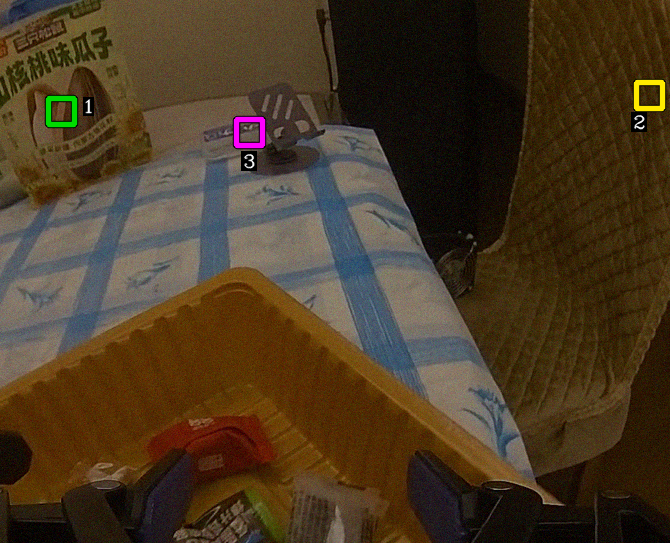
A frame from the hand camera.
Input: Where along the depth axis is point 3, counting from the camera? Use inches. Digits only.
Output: 26.3
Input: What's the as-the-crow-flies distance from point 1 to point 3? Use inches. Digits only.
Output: 9.7
